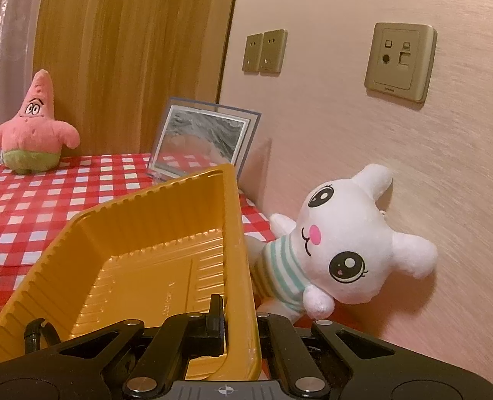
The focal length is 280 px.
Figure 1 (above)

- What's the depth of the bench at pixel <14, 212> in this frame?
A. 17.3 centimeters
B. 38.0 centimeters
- B.
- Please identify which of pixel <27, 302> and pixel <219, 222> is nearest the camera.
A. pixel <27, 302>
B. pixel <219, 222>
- A.
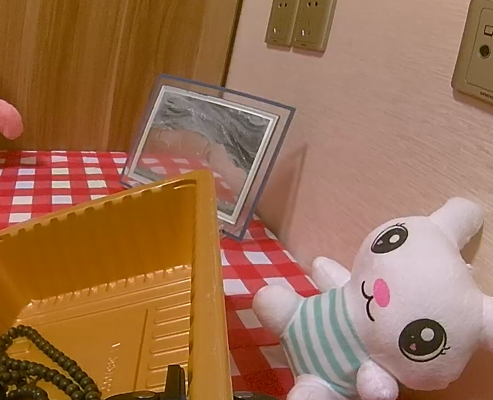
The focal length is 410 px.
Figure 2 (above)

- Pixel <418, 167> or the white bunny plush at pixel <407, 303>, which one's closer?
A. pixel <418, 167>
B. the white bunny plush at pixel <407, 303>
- B.
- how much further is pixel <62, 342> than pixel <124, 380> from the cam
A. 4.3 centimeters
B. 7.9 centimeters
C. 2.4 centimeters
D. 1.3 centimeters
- A.
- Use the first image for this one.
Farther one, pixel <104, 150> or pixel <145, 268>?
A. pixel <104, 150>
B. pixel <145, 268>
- A.
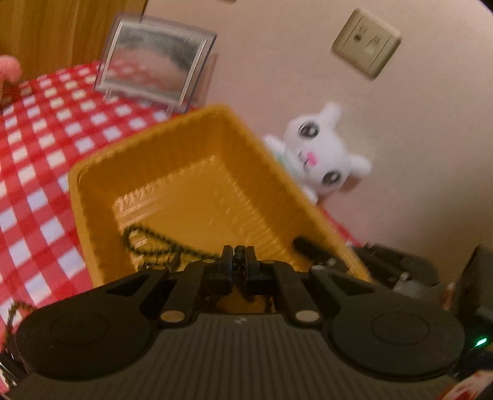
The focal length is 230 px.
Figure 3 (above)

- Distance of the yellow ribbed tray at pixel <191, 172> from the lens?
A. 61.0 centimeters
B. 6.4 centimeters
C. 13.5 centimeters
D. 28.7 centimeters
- D.
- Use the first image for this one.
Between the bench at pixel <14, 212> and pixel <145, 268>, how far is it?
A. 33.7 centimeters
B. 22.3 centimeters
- A.
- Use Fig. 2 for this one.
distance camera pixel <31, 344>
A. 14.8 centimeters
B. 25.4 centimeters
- B.
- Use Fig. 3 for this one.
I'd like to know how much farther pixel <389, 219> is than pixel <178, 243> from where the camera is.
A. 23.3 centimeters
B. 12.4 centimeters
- B.
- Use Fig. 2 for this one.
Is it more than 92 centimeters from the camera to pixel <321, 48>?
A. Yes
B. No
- B.
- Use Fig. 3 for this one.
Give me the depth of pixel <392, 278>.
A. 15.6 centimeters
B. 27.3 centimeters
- A.
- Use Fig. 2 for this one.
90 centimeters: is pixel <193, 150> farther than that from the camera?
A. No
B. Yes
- A.
